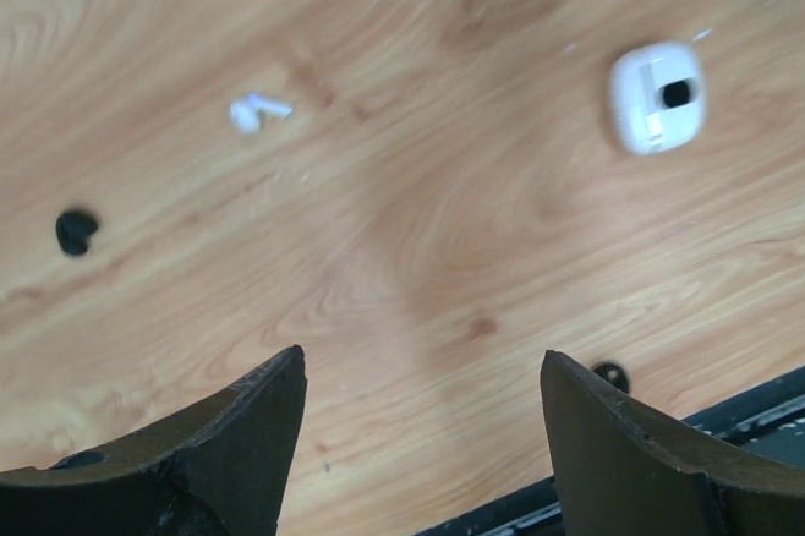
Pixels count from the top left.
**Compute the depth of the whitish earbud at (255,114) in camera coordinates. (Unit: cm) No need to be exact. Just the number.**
28

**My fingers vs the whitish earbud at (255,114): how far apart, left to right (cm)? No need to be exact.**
left by 9

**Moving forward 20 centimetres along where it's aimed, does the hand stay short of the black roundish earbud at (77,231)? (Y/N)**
N

